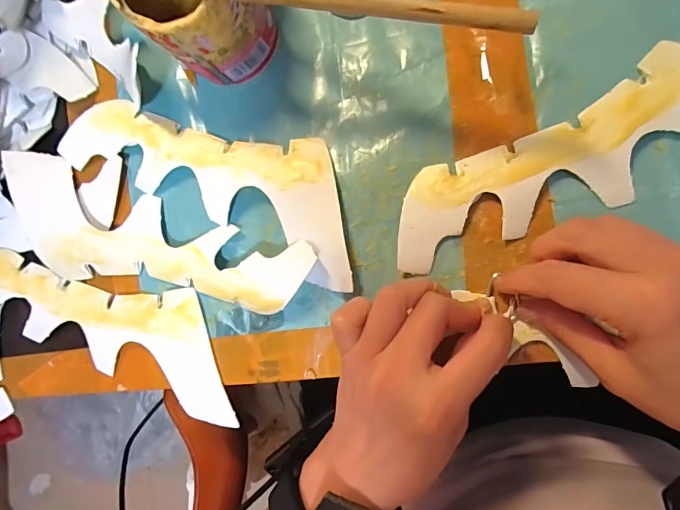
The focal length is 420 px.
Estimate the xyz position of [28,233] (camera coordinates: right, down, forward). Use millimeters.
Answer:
(-207, -14, 299)

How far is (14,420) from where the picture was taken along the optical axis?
1.185 metres

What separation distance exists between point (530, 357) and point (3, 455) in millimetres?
1448

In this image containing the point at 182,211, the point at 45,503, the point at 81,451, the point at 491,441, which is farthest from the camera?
the point at 45,503

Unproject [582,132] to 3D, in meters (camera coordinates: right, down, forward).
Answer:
(0.136, -0.068, 0.226)

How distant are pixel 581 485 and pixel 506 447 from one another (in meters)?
0.067

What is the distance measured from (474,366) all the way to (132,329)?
0.738 ft

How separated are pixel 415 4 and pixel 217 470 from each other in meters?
0.379

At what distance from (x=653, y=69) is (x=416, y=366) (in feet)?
0.668

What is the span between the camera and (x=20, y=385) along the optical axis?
1.049 feet

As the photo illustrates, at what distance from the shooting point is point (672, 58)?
8.40 inches

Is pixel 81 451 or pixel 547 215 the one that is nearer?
pixel 547 215

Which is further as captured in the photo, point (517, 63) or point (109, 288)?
point (109, 288)

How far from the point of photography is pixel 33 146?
304mm

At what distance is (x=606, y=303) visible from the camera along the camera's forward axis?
169 mm

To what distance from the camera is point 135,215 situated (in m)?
0.293

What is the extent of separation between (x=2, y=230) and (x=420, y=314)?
298 millimetres

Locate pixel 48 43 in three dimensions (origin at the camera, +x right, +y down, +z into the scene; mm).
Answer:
(-190, -139, 294)

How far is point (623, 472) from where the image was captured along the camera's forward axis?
0.868 ft

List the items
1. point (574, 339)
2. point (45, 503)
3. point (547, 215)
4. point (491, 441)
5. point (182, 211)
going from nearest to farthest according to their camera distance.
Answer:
1. point (574, 339)
2. point (547, 215)
3. point (182, 211)
4. point (491, 441)
5. point (45, 503)

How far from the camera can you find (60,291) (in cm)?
30.9

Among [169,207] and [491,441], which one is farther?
[491,441]

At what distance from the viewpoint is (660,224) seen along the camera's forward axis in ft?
0.725
